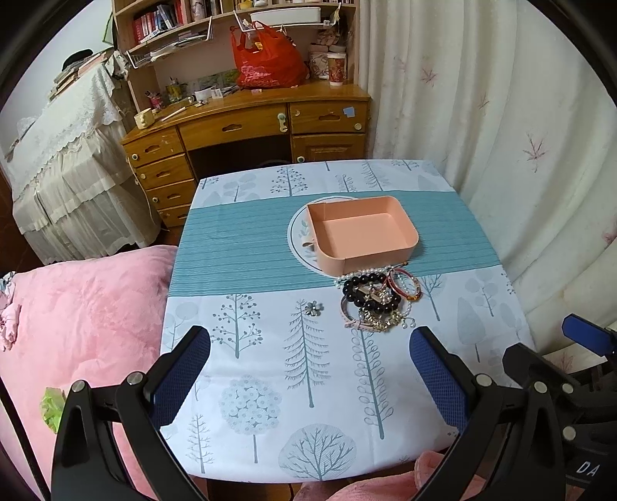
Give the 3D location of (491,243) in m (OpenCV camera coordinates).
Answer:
(0.413, -0.039, 0.415)

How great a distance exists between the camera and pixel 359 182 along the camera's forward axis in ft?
1.747

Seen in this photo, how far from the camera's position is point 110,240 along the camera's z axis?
1139 millimetres

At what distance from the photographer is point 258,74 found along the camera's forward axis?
0.800 metres

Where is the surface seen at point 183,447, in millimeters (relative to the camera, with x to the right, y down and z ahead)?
(-180, 272, 229)

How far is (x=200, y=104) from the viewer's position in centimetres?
86.5

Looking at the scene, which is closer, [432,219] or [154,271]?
[432,219]

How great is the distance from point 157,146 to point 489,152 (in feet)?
4.084

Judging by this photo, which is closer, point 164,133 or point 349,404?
point 349,404

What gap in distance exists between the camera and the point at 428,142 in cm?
59.4

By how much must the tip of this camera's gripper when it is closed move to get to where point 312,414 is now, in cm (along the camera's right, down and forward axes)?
(0.8, 16.7, 13.7)

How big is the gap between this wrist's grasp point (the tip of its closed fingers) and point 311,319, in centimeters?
22.3

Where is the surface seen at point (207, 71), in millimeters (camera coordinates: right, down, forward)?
(-592, -1133, 980)

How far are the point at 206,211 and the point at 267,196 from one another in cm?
14.4

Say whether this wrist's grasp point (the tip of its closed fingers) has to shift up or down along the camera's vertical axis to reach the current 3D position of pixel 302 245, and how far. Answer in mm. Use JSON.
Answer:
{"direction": "up", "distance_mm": 61}

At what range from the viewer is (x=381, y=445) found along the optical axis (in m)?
0.232

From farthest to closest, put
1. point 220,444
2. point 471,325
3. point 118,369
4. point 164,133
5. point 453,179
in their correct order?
1. point 164,133
2. point 453,179
3. point 118,369
4. point 471,325
5. point 220,444

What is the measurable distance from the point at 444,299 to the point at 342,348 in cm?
19.3

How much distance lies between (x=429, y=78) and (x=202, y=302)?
79.8 cm

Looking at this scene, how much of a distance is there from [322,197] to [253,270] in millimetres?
225

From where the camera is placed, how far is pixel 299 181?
1.781ft

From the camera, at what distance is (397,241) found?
42.6 cm

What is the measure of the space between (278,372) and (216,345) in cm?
10.5

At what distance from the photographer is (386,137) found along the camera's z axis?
2.601 ft

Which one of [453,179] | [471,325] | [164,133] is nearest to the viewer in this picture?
[471,325]

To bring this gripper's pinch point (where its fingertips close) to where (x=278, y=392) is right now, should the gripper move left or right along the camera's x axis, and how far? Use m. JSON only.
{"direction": "left", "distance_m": 0.038}

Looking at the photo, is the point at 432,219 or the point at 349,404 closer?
the point at 349,404
